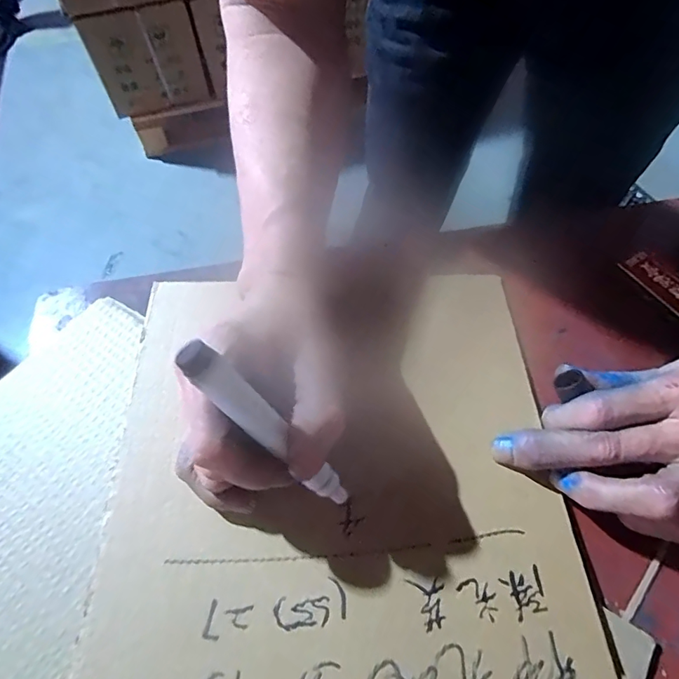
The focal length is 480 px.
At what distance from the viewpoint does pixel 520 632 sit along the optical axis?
227 millimetres

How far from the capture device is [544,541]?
0.819ft

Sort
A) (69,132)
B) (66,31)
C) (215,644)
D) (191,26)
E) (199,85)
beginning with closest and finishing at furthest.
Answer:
(215,644) → (191,26) → (199,85) → (69,132) → (66,31)

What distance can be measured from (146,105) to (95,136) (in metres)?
0.274

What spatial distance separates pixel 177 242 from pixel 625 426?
1226 mm

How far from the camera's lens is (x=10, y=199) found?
1.370 metres

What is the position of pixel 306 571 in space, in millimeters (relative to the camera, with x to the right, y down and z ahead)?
(-16, 117, 240)

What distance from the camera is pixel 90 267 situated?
1264 millimetres

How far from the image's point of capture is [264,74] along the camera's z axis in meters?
0.306

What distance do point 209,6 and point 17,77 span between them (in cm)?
90.4

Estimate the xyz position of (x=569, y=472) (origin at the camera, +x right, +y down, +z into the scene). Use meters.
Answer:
(0.124, 0.072, 0.256)

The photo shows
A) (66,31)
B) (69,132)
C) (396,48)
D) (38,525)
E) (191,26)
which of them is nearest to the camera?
(38,525)

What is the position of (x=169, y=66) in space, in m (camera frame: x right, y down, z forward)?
(-0.452, -0.723, 1.265)

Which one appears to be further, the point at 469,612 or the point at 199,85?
the point at 199,85

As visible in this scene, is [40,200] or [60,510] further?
[40,200]

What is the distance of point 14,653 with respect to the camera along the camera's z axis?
0.228 meters

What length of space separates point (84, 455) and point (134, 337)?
0.267ft

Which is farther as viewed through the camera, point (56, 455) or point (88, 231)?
point (88, 231)

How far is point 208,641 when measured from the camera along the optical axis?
22.4cm

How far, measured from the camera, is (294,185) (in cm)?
29.5

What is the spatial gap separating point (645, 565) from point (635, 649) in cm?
4.2

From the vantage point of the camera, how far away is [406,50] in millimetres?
498

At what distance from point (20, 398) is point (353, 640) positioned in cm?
24.2
